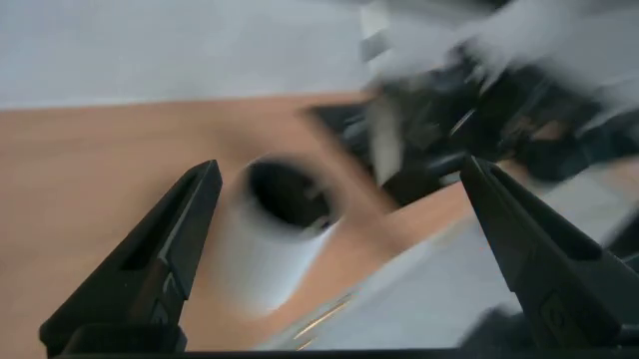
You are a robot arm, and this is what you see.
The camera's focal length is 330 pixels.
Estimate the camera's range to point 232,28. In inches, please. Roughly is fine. 29
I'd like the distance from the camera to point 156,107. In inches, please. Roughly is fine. 29
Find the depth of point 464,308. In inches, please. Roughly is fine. 62
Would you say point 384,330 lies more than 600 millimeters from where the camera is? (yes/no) Yes.
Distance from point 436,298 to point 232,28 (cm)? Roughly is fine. 151
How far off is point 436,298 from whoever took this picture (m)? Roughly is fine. 1.62
